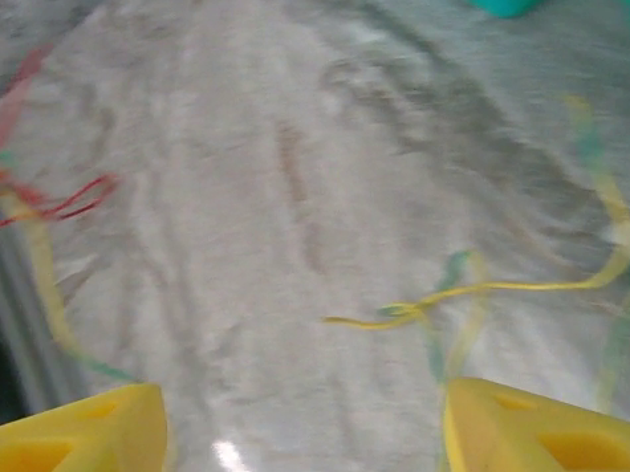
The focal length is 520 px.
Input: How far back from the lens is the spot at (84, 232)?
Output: That's 40.6 cm.
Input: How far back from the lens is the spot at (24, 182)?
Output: That's 46.1 cm.
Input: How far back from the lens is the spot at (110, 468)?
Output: That's 7.2 cm.
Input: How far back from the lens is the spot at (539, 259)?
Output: That's 27.3 cm.
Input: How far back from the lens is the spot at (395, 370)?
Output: That's 27.8 cm.
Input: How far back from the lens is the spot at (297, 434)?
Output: That's 28.4 cm.
